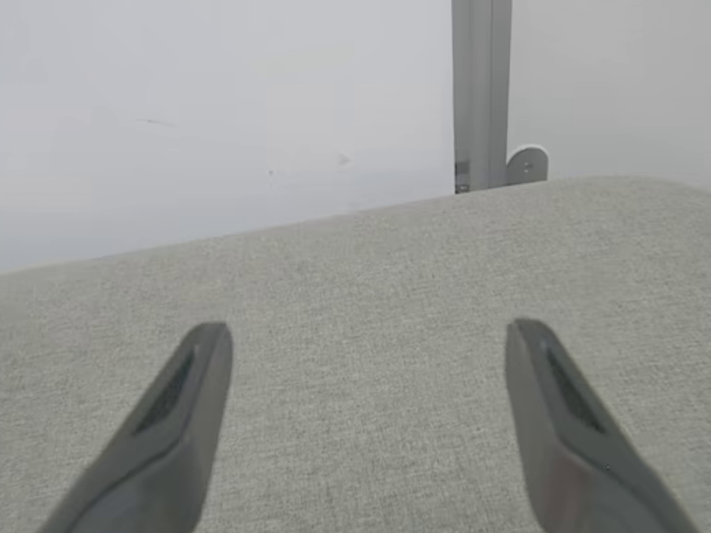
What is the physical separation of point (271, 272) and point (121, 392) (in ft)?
0.348

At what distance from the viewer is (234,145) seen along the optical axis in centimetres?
54.9

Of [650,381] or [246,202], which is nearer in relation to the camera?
[650,381]

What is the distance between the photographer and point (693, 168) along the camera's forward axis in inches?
28.61

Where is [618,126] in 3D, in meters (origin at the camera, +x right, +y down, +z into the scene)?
(0.268, -0.142, 0.680)

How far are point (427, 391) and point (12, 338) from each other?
22.3 cm

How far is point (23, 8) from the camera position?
1.489 ft

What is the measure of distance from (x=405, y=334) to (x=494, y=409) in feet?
0.199

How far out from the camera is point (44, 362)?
0.343 m

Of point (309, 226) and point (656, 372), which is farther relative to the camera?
point (309, 226)

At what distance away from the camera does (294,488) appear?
0.277 meters

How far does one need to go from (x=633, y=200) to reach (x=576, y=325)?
130 millimetres

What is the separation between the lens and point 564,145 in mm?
686

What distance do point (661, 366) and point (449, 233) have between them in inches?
5.53

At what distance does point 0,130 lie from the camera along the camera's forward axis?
1.652ft

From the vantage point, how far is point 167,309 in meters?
0.368

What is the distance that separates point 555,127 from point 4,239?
52.1cm

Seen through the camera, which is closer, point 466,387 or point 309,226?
point 466,387

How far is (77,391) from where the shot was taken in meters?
0.325

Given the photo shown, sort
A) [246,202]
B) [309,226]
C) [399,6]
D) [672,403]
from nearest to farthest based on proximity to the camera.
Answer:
[672,403] < [309,226] < [399,6] < [246,202]

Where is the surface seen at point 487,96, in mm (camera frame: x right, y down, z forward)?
(124, -160, 626)

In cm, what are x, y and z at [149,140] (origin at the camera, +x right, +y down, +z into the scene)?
(-16.4, -10.1, 53.2)

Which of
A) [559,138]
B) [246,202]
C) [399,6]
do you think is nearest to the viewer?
[399,6]
